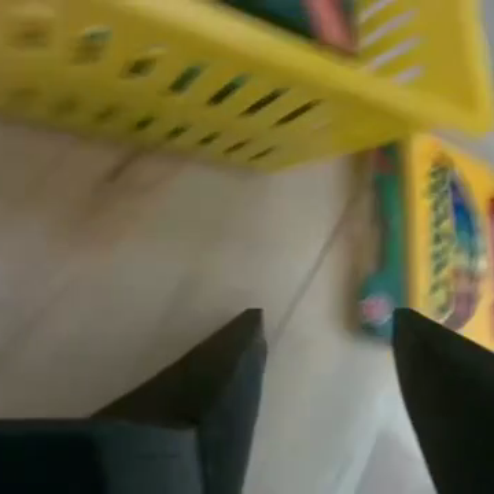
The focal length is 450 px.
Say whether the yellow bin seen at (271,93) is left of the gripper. yes
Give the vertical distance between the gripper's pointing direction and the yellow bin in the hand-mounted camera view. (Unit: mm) 55 mm up relative to the gripper axis.
